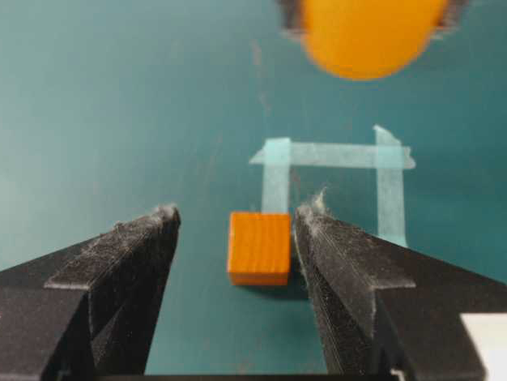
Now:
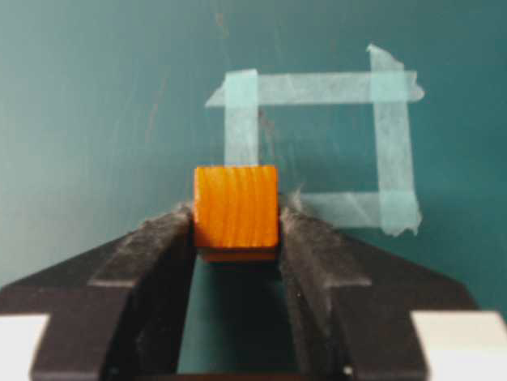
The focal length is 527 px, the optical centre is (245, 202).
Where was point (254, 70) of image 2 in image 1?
[288, 139]
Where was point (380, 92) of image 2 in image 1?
[382, 161]
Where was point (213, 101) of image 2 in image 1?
[255, 160]
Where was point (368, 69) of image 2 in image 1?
[374, 143]
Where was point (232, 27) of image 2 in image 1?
[273, 105]
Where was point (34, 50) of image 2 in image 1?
[123, 114]
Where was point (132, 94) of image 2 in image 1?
[195, 150]
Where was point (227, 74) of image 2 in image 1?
[267, 141]
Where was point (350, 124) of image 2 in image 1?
[358, 183]
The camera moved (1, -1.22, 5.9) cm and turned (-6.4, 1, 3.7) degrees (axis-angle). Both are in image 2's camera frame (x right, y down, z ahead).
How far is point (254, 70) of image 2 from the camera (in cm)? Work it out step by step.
Same point in image 1: (288, 139)
Lens distortion: small
With the camera's turn undone = (288, 139) rotated by (6.4, -1, -3.7) degrees = (273, 76)
Parallax in x = 273 - 254 = 19 px
Pixels from centre = 273 - 245 = 28 px
Depth = (focal length * move right - pixels from centre * move ahead) / parallax = (527 * 1 - 28 * 5.9) / 19 = (527 - 165.2) / 19 = 361.8 / 19 = 19.0 cm
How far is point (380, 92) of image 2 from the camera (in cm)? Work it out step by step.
Same point in image 1: (382, 161)
Lens distortion: small
With the camera's turn undone = (382, 161) rotated by (6.4, -1, -3.7) degrees = (369, 93)
Parallax in x = 369 - 380 = -11 px
Pixels from centre = 369 - 245 = 124 px
Depth = (focal length * move right - pixels from centre * move ahead) / parallax = (527 * 1 - 124 * 5.9) / (-11) = (527 - 731.6) / (-11) = -204.6 / (-11) = 18.6 cm
